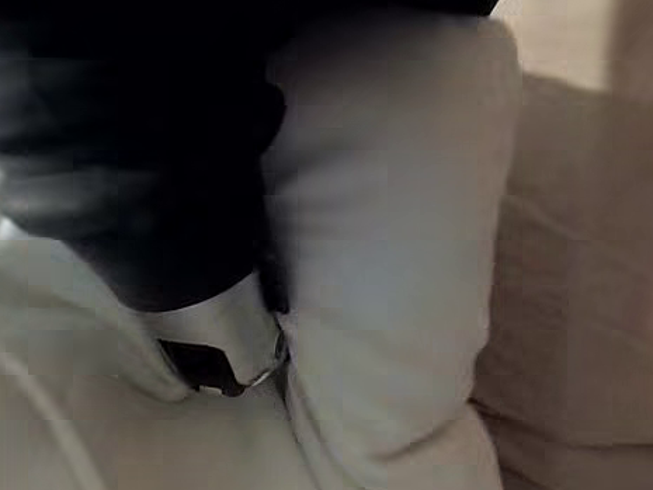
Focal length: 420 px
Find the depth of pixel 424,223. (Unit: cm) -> About 9.8 cm
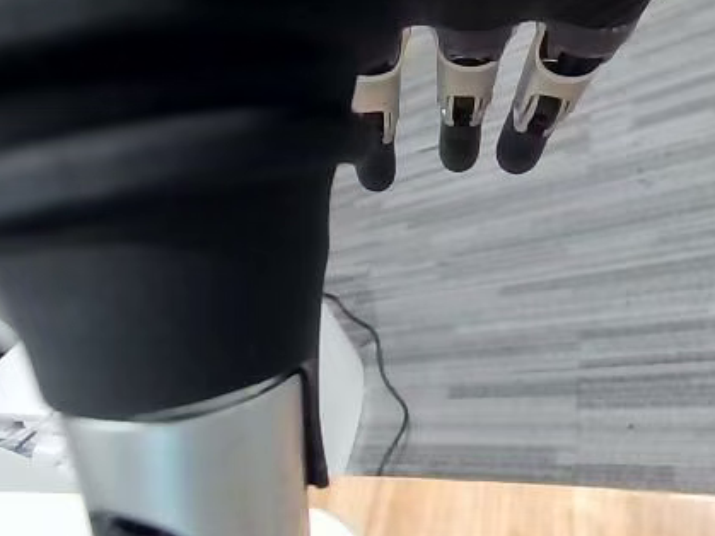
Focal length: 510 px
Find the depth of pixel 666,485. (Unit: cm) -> About 57.4 cm
